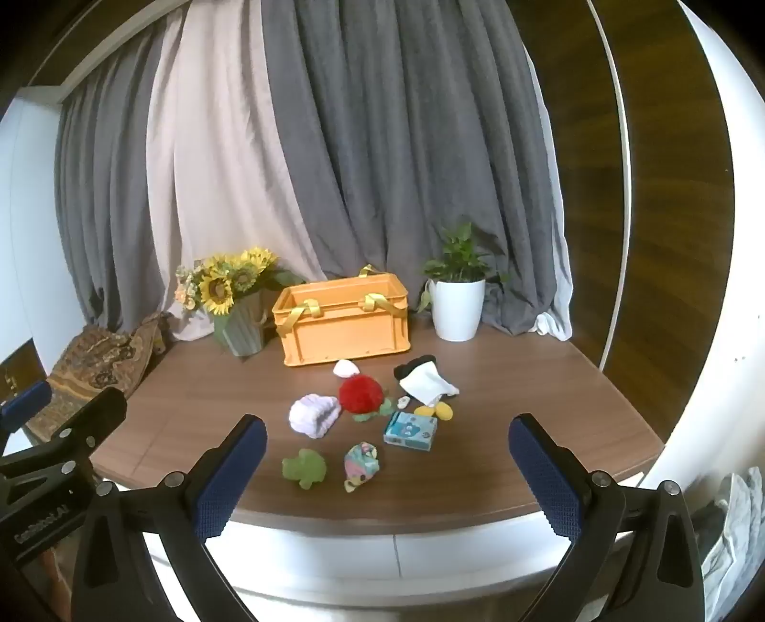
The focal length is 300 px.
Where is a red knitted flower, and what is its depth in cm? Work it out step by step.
Location: (359, 394)
Edges: (342, 382), (378, 408)
Apparent size = sqrt((378 - 342)^2 + (408 - 382)^2) = 44 px
Actual size: about 7.3 cm
Distance from the camera = focal length * actual size / apparent size = 300 * 7.3 / 44 = 49.8 cm
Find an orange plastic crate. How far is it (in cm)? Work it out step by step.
Location: (346, 318)
Edges: (277, 327), (407, 311)
Apparent size = sqrt((407 - 277)^2 + (327 - 311)^2) = 131 px
Actual size: about 27.9 cm
Distance from the camera = focal length * actual size / apparent size = 300 * 27.9 / 131 = 63.9 cm
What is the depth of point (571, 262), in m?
0.609
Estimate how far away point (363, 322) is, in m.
0.626
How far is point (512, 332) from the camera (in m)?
0.702
